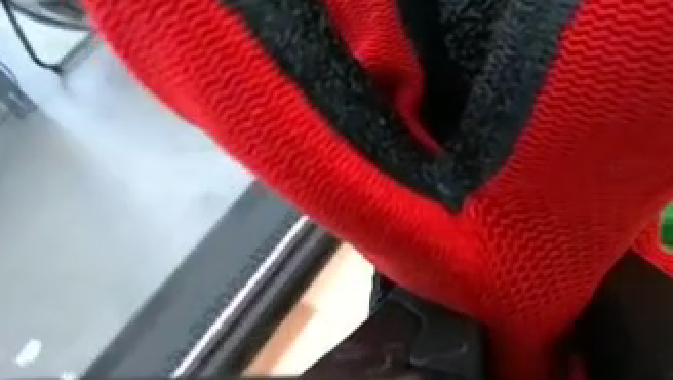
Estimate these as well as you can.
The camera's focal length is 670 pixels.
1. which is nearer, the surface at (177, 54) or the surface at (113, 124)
the surface at (177, 54)
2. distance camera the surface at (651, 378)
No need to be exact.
approx. 6 centimeters
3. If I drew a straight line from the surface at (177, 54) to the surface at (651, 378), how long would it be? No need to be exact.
approx. 5 centimeters
